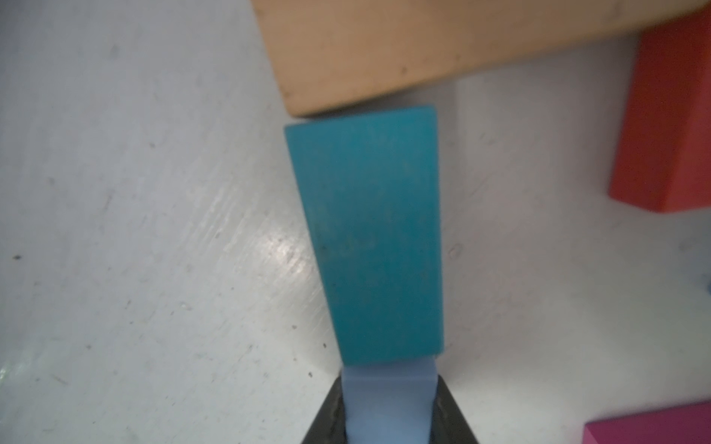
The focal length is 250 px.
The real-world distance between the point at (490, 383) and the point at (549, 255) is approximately 53 mm.
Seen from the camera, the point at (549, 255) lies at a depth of 72 mm.
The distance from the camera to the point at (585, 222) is 67 mm.
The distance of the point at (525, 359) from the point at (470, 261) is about 47 mm.
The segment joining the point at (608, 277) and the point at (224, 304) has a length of 121 mm.
